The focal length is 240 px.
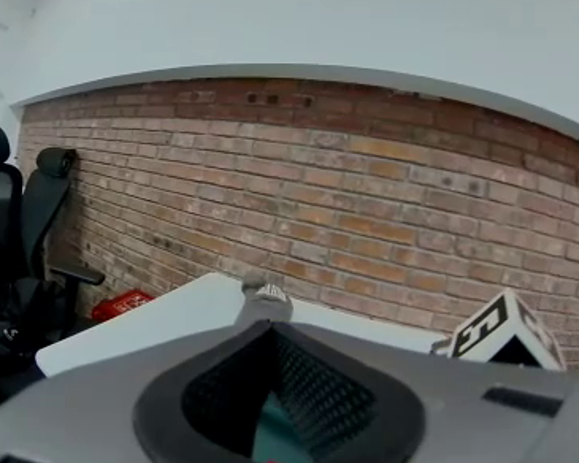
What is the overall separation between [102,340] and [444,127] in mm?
997

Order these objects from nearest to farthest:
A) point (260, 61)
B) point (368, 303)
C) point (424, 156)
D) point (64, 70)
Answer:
1. point (260, 61)
2. point (424, 156)
3. point (368, 303)
4. point (64, 70)

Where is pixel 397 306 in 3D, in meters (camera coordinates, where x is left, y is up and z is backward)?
(-0.332, -0.235, -0.708)

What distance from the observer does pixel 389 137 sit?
0.652 m

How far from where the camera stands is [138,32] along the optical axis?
666 mm

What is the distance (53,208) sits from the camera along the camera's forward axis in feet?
2.821

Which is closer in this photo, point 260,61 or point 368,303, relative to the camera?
point 260,61

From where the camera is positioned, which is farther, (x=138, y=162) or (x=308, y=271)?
(x=138, y=162)

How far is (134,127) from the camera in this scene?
88.6 cm

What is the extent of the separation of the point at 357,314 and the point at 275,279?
28.6 cm

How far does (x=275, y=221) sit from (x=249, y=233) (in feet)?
0.329

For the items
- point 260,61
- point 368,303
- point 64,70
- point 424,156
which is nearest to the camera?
point 260,61

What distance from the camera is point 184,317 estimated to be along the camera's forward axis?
535 millimetres

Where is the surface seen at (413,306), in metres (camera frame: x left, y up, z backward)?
(-0.380, -0.236, -0.697)

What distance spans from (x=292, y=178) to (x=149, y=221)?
633 millimetres

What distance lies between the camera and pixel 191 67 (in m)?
0.636

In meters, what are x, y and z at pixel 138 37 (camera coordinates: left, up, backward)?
(0.600, 0.777, -0.668)

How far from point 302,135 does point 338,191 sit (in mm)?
209

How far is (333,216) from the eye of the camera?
2.367ft

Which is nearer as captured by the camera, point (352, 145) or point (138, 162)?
point (352, 145)

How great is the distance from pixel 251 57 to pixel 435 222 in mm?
721

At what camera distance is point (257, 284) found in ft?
2.026

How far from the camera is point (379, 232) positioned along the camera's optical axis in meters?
0.695
